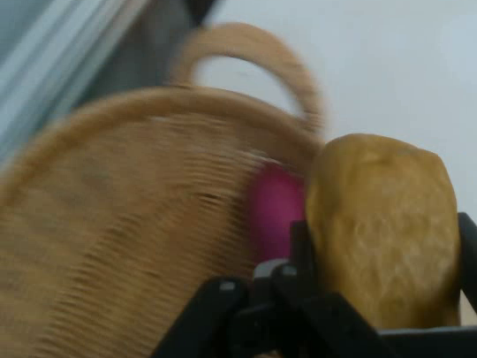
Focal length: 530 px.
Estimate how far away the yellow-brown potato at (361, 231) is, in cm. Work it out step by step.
Actual size ≈ 4.4 cm
Edges: (310, 231), (458, 231)
Size in pixels = 458 − 310 = 148 px
Distance = focal length × actual size / size in pixels = 530 × 4.4 / 148 = 15.8 cm
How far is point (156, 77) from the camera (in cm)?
93.0
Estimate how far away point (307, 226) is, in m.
0.17
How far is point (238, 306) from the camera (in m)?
0.13
